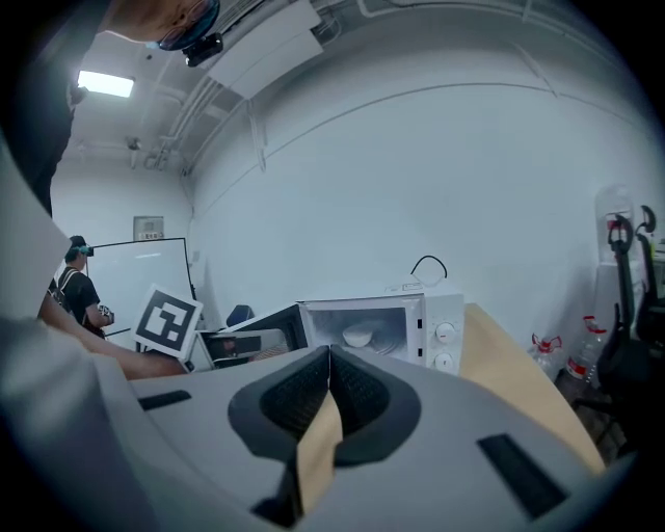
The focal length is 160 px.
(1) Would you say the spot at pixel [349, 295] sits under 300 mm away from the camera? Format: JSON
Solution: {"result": false}
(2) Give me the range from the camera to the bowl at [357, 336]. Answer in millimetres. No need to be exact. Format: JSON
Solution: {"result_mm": 462}
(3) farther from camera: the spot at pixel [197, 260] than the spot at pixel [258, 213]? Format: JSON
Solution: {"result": true}
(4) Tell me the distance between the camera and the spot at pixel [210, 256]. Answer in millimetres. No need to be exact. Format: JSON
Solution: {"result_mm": 1632}
